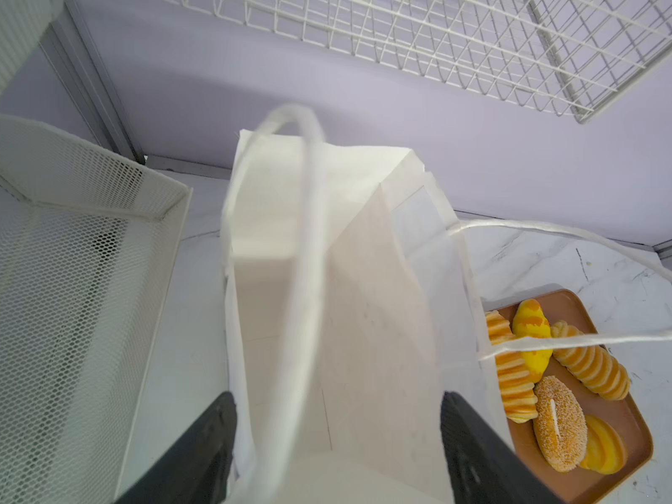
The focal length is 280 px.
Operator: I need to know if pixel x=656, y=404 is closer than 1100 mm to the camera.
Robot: Yes.
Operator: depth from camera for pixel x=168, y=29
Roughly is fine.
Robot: Estimated at 293 mm.
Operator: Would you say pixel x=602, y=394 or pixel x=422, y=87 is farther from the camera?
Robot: Probably pixel x=602, y=394.
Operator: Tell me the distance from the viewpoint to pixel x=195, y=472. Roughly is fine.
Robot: Close to 70 mm.
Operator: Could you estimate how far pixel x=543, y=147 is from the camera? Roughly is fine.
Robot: Somewhere near 426 mm.
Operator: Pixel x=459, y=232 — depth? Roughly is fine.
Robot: Pixel x=459, y=232 sits about 184 mm away.
